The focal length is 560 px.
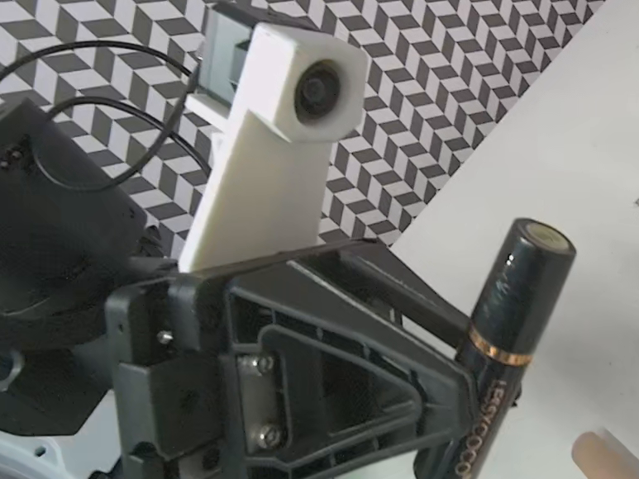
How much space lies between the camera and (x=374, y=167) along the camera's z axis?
72.8 cm

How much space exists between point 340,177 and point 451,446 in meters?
0.586

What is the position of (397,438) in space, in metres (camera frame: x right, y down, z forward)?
(0.022, 0.051, 0.158)

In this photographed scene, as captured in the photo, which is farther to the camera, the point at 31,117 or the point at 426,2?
the point at 426,2

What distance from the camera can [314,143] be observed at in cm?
19.9

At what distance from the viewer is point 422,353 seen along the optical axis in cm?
15.2

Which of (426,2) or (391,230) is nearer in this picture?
(426,2)

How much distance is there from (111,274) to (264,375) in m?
0.109

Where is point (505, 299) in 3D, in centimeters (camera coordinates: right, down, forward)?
(4.7, 1.5, 13.5)

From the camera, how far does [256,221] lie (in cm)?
20.0

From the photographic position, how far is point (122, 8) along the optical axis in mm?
636

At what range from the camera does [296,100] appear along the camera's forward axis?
180mm

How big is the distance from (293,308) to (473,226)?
42.2 cm

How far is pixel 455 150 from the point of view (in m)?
0.739

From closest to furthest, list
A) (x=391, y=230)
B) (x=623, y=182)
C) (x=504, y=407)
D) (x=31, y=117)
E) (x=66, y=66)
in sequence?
(x=504, y=407) < (x=31, y=117) < (x=623, y=182) < (x=66, y=66) < (x=391, y=230)

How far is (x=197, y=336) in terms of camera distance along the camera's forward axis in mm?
182

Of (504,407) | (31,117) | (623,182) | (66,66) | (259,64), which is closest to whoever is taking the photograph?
(504,407)

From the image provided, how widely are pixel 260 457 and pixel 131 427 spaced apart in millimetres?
36

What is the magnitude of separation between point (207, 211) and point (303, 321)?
46 millimetres

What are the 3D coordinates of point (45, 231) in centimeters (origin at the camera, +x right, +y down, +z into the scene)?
(-9.5, -0.4, 24.8)

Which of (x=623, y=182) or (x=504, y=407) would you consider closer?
(x=504, y=407)

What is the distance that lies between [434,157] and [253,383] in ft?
1.964

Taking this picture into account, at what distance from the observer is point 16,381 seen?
0.295m
